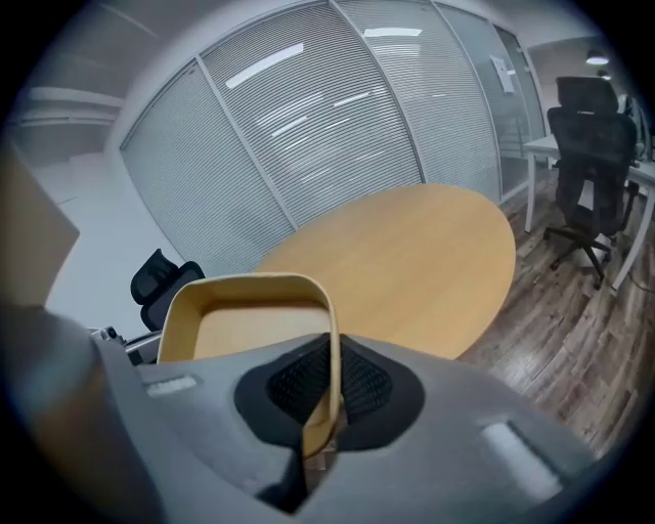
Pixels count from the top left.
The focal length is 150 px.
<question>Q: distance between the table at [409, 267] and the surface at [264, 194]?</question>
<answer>111.4 cm</answer>
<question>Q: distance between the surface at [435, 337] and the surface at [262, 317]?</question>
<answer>22.7 cm</answer>
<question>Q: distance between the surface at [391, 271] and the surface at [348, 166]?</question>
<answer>101.8 cm</answer>
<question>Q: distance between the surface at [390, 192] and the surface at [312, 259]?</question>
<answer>60.5 cm</answer>
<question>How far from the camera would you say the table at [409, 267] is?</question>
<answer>31.4 cm.</answer>
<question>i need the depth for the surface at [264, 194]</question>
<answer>Maybe 106.1 cm.</answer>
